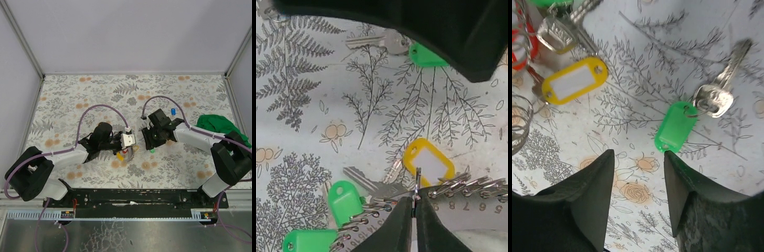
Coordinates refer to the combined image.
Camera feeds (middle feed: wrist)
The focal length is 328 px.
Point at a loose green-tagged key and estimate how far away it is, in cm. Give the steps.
Location: (422, 55)
Endpoints: (408, 48), (437, 67)
Apparent size = √((437 - 408)² + (67 - 48)²) = 35 px
Actual size ≈ 2.5 cm
Distance from the camera = focal length × actual size / apparent size = 328 × 2.5 / 35 = 23.4 cm
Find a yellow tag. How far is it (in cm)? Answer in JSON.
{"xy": [428, 161], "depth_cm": 20.4}
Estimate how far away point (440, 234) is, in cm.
10.0
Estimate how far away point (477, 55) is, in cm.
15.9
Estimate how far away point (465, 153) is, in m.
0.210
